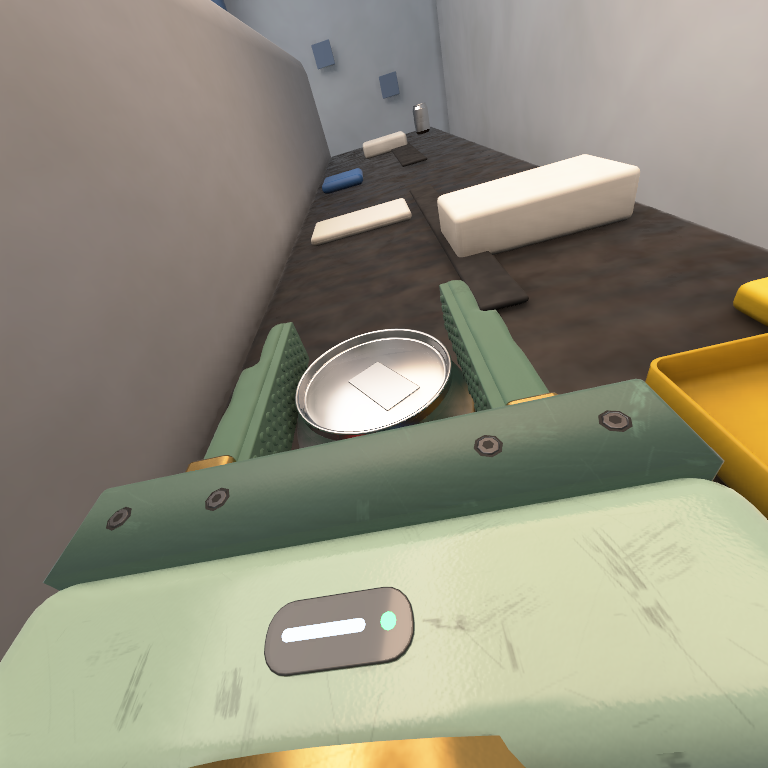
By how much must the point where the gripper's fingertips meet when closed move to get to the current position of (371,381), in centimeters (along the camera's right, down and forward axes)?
(0.2, 2.5, -2.8)

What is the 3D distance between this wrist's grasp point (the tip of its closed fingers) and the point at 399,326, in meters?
0.236

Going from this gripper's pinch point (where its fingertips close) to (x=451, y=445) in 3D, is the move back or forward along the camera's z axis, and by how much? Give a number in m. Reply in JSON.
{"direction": "back", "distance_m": 0.089}

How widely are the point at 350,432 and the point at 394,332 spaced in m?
0.054

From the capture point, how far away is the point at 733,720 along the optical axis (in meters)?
0.031

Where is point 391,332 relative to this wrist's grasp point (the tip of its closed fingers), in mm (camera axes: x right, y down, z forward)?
(9, 5, -8)

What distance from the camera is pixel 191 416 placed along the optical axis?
31.4cm

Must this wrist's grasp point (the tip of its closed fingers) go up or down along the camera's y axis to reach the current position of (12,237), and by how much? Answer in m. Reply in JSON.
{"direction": "up", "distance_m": 0.057}

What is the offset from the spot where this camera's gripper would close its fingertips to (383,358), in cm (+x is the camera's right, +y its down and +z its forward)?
(0.6, 1.6, -1.8)

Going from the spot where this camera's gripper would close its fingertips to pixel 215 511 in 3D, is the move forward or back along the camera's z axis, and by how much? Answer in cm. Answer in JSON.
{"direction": "back", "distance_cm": 8.7}

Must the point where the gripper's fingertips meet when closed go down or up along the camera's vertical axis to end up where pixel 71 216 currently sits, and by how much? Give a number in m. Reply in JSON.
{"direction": "up", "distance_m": 0.089}

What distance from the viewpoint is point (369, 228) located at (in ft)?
2.186

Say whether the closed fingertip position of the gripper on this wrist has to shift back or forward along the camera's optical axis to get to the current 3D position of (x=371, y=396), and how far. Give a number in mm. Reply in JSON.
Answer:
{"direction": "back", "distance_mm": 34}

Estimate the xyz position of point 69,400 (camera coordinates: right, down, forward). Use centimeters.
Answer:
(-18.9, 1.0, 21.0)

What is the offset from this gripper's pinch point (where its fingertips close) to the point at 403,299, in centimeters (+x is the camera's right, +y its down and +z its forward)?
(3.0, -7.7, 27.8)

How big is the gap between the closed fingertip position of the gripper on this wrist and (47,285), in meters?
0.211

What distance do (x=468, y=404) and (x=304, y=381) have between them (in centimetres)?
6.0

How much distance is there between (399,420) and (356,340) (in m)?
0.054

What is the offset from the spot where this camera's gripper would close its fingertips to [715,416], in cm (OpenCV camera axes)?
(20.4, 4.5, 5.9)

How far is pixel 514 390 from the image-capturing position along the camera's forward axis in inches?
3.35
